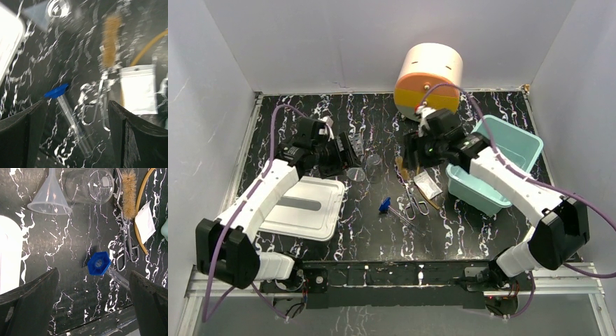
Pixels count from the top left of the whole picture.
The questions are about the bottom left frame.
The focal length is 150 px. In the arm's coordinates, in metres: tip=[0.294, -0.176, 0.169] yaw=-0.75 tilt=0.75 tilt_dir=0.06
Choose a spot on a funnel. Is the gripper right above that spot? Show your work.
Funnel: pixel (50, 197)
Where the gripper would land: (47, 237)
Gap right in the picture ≈ 0.002 m
Gap up in the picture ≈ 0.068 m
Picture right, in the arm's axes = (cos(yaw), sin(yaw)) = (cos(-0.75), sin(-0.75)) = (0.732, -0.682)
Picture up, in the arm's axes = (-sin(yaw), cos(yaw)) = (0.682, 0.732)
Move = gap right · picture right + gap up · picture up = 0.002 · (0.732, -0.682) + 0.068 · (0.682, 0.732) = (0.048, 0.048) m
New position = tip + move = (0.294, -0.176) + (0.048, 0.048) = (0.342, -0.128) m
Distance to move = √(0.048² + 0.048²) = 0.068 m
Lined up (within 0.02 m)? 0.068 ≥ 0.02, so no
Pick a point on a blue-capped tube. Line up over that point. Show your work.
Blue-capped tube: pixel (99, 263)
Where the gripper would land: (47, 237)
Gap right in the picture ≈ 0.092 m
Gap up in the picture ≈ -0.061 m
Picture right, in the arm's axes = (cos(yaw), sin(yaw)) = (cos(-0.75), sin(-0.75)) = (0.732, -0.682)
Picture up, in the arm's axes = (-sin(yaw), cos(yaw)) = (0.682, 0.732)
Move = gap right · picture right + gap up · picture up = 0.092 · (0.732, -0.682) + (-0.061) · (0.682, 0.732) = (0.026, -0.107) m
New position = tip + move = (0.294, -0.176) + (0.026, -0.107) = (0.320, -0.283) m
Distance to move = √(0.026² + (-0.107)²) = 0.110 m
Lined up already (within 0.02 m)? 0.110 ≥ 0.02, so no
